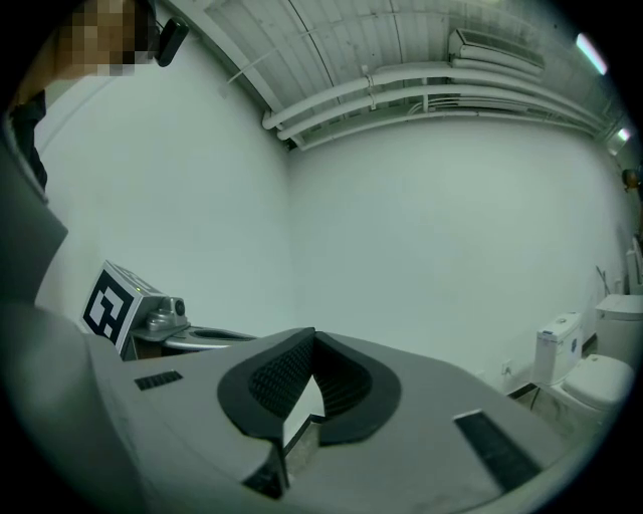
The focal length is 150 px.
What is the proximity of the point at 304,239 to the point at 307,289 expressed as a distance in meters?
0.401

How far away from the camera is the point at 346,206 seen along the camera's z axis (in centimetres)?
113.9

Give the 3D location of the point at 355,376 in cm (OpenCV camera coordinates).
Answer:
(1.7, 5.8, 6.0)

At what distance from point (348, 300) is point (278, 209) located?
2.916 feet

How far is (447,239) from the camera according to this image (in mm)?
816

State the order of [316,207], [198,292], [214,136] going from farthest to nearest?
1. [316,207]
2. [214,136]
3. [198,292]

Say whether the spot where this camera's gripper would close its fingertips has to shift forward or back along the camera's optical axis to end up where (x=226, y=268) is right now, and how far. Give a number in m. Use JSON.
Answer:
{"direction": "forward", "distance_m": 0.579}

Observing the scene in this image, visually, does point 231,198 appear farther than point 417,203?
No

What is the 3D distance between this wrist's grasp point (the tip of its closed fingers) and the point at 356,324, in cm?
96.6

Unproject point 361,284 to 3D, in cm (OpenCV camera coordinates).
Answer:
(28.0, 19.4, 98.8)

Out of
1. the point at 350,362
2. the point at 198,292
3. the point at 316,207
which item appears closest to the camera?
the point at 350,362

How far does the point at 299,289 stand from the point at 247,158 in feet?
3.457

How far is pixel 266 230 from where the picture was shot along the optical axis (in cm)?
102.0

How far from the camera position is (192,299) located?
1.628 ft

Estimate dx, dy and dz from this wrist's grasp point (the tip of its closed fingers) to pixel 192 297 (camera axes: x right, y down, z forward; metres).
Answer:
(-0.506, 0.117, 0.391)

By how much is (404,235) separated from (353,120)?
125.9 centimetres

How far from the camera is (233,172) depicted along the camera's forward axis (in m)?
0.792

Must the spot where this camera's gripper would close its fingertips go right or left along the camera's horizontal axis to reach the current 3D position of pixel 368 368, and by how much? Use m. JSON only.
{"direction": "right", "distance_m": 0.028}

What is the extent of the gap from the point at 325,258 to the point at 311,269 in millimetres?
132

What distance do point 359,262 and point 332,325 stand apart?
0.482 metres

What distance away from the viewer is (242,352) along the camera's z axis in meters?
0.063

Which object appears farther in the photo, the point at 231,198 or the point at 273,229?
the point at 273,229

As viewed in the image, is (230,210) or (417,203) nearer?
(230,210)

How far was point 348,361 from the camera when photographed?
65 millimetres

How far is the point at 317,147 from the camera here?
1374 millimetres

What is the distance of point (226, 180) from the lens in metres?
0.743

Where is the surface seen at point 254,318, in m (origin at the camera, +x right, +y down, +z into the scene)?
(-0.364, 0.356, 0.783)
